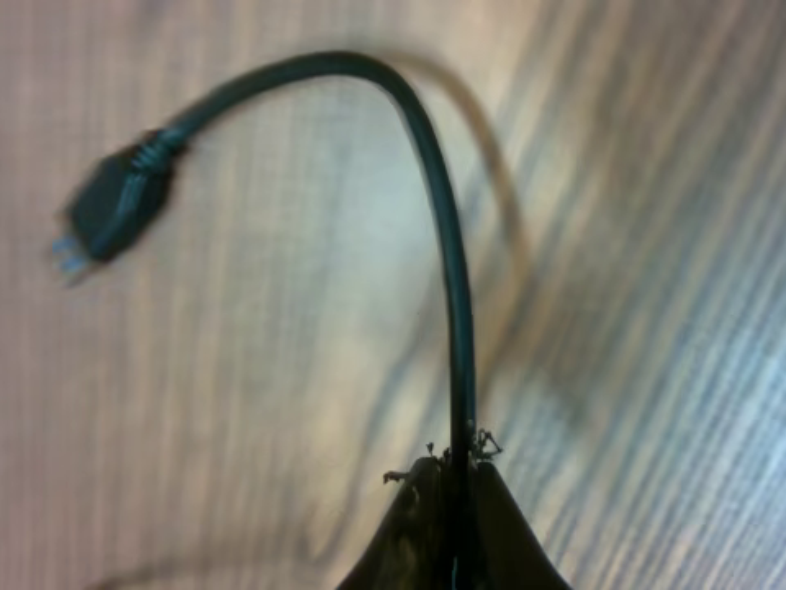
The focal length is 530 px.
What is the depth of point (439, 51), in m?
0.112
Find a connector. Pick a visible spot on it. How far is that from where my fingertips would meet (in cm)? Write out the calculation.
Where the fingertips would meet: at (465, 488), depth ≈ 9.5 cm
Connector: at (113, 210), depth ≈ 13.1 cm
Forward = object depth - fingertip depth = 13.1 - 9.5 = 3.6 cm
Right of the fingertips ≈ -8.8 cm
Down from the fingertips ≈ -5.5 cm
Total distance = √(forward² + right² + down²) = √(3.6² + (-8.8)² + (-5.5)²) = 11.0 cm
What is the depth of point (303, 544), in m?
0.156
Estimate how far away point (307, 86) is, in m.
0.118
